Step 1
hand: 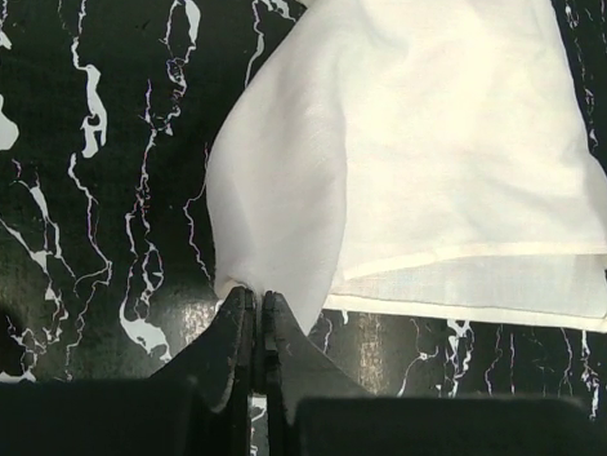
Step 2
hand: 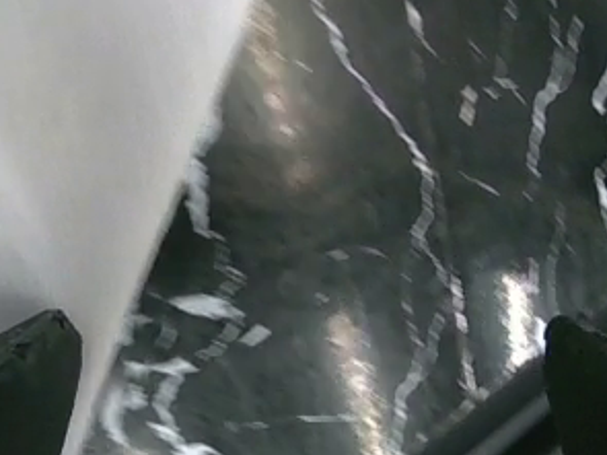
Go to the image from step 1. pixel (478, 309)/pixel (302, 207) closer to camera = pixel (302, 207)
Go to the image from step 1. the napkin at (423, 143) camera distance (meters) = 0.351
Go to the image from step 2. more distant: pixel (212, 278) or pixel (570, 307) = pixel (570, 307)
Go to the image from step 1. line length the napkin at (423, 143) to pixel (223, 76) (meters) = 0.142
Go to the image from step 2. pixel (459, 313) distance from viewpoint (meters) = 0.222
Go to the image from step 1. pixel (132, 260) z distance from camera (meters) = 0.279
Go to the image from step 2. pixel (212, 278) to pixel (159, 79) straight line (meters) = 0.044
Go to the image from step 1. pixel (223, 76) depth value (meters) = 0.307
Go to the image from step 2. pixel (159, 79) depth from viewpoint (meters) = 0.151
